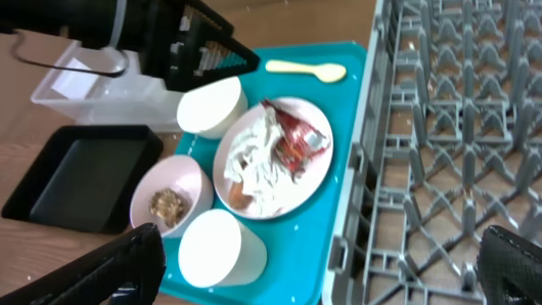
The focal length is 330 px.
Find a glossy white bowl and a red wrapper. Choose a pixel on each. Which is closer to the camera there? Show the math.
Glossy white bowl: pixel (213, 105), depth ≈ 53.8 cm
Red wrapper: pixel (301, 143), depth ≈ 47.2 cm
Depths: 47.2 < 53.8
Answer: red wrapper
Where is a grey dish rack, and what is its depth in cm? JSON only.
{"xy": [501, 133], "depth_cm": 39.4}
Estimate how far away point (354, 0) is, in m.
0.632
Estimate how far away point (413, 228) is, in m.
0.369
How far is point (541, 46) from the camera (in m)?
0.418
